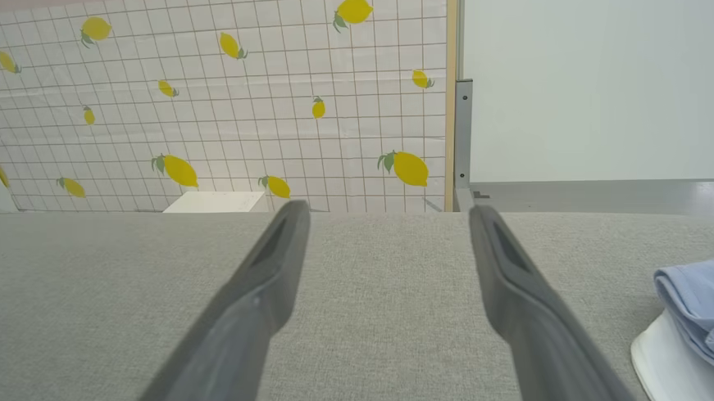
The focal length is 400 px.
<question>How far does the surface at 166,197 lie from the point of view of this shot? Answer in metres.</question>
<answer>roughly 1.101 metres</answer>
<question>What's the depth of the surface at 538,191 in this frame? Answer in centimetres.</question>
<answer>roughly 111.9 centimetres</answer>
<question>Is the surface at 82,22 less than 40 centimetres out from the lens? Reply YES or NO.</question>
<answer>NO</answer>
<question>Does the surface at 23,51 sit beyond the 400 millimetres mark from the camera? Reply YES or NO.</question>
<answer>YES</answer>
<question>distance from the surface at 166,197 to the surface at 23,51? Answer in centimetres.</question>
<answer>roughly 47.4 centimetres</answer>
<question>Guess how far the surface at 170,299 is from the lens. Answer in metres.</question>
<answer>roughly 0.346 metres</answer>
